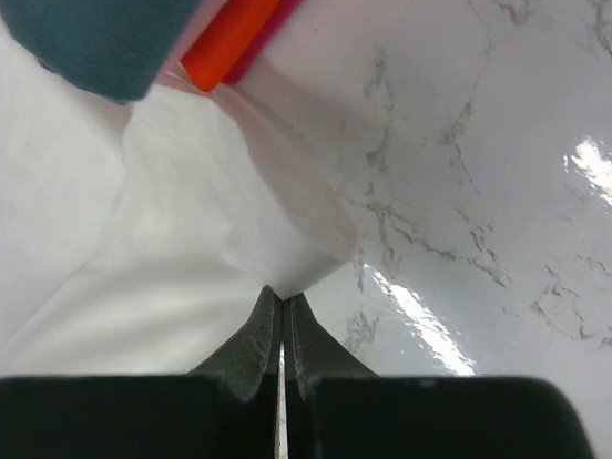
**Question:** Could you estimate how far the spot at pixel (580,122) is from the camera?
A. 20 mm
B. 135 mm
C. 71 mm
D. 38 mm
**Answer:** B

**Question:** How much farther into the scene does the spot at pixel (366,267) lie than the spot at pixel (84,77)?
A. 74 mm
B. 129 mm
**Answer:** A

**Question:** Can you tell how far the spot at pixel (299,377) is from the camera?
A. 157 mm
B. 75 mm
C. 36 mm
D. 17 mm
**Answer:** B

